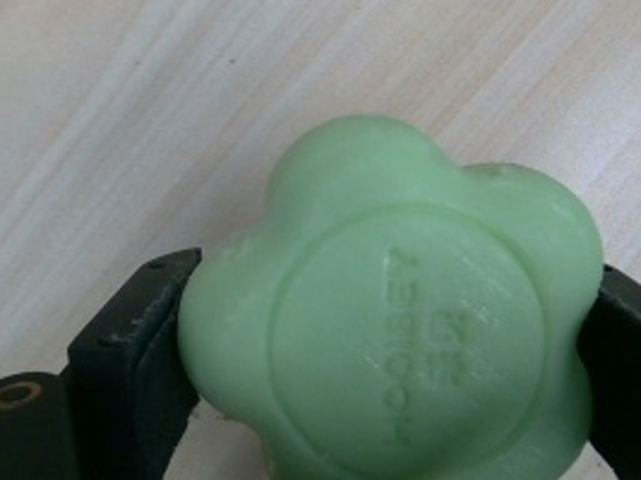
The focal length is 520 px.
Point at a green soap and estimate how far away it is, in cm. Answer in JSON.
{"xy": [385, 313], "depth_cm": 7.1}
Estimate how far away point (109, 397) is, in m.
0.07
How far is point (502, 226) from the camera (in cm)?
7.2
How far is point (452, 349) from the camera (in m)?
0.07
